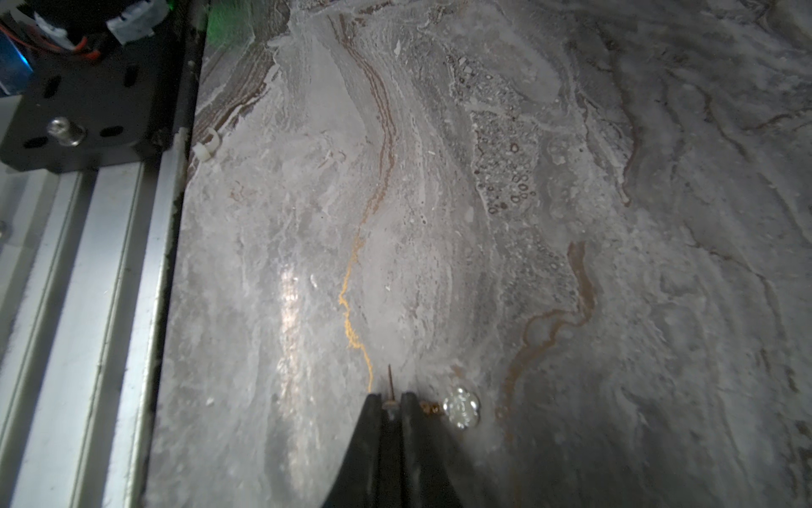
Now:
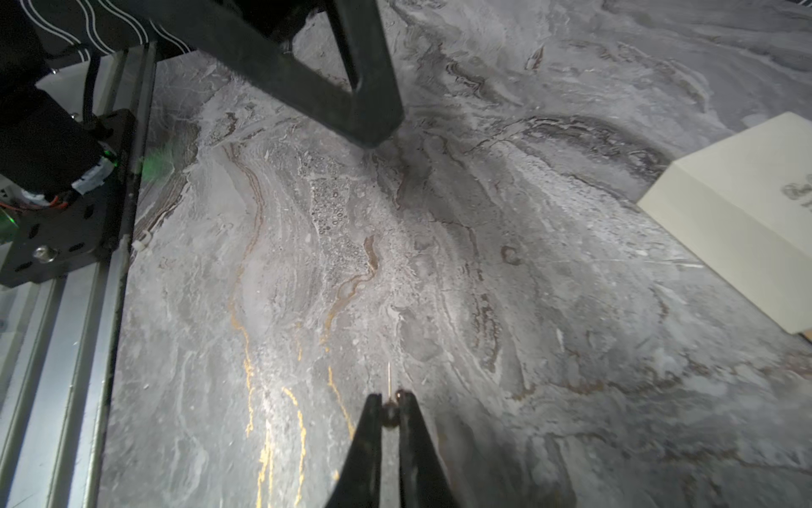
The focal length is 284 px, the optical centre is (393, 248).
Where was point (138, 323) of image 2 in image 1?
[199, 284]
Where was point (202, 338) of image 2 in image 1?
[298, 345]
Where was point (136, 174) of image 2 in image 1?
[199, 31]
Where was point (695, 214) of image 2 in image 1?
out of view
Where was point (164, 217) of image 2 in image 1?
[239, 114]
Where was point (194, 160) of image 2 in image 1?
[285, 30]
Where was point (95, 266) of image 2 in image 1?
[138, 168]
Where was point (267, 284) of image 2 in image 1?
[404, 279]
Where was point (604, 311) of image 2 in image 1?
out of view
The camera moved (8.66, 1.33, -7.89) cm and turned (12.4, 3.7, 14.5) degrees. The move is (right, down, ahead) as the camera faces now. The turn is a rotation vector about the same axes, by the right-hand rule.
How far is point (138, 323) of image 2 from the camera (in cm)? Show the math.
Match in image 1: (199, 284)
Lens distortion: small
With the camera's turn undone = (199, 284) rotated by (-12.4, -3.7, -14.5) degrees = (180, 410)
Parallax in y = 410 - 323 = 87 px
Pixels from centre = 410 - 248 = 162 px
Depth = (focal length * move down - pixels from centre * move ahead) / parallax = (284 * 1.33 - 162 * (-7.89)) / 87 = (377.72 - (-1278.18)) / 87 = 1655.9 / 87 = 19.0 cm
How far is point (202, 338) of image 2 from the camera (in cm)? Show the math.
Match in image 1: (298, 345)
Lens distortion: small
With the camera's turn undone = (298, 345) rotated by (-12.4, -3.7, -14.5) degrees = (305, 451)
Parallax in y = 451 - 338 = 113 px
Pixels from centre = 451 - 248 = 203 px
Depth = (focal length * move down - pixels from centre * move ahead) / parallax = (284 * 1.33 - 203 * (-7.89)) / 113 = (377.72 - (-1601.67)) / 113 = 1979.39 / 113 = 17.5 cm
